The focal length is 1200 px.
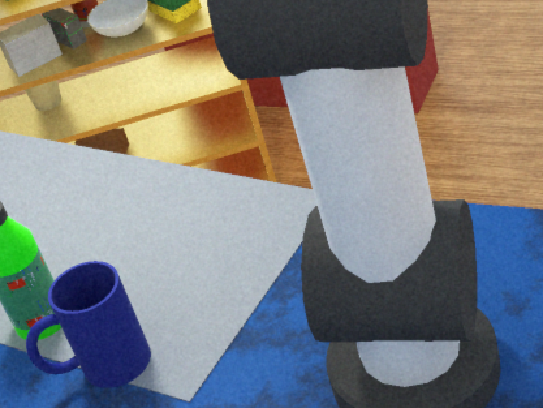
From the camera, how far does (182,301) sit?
115.7 cm

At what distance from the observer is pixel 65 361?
109.1cm

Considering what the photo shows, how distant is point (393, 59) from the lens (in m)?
0.740

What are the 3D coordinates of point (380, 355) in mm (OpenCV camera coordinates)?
(87, 120, 955)

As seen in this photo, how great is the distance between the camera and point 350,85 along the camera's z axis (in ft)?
2.529

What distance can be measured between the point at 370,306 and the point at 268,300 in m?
0.245

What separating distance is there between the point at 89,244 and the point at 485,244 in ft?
1.356

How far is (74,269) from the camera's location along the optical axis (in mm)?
1078

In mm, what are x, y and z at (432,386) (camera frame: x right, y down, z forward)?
(130, 146, 965)

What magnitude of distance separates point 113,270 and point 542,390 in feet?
1.252

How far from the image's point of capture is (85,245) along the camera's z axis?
1.257 m

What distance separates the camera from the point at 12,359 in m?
1.154

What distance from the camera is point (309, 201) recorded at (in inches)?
48.36

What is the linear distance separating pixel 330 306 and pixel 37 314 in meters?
0.356

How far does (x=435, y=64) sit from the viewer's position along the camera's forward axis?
274.4cm

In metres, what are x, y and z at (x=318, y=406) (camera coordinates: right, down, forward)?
(0.040, 0.172, 1.023)
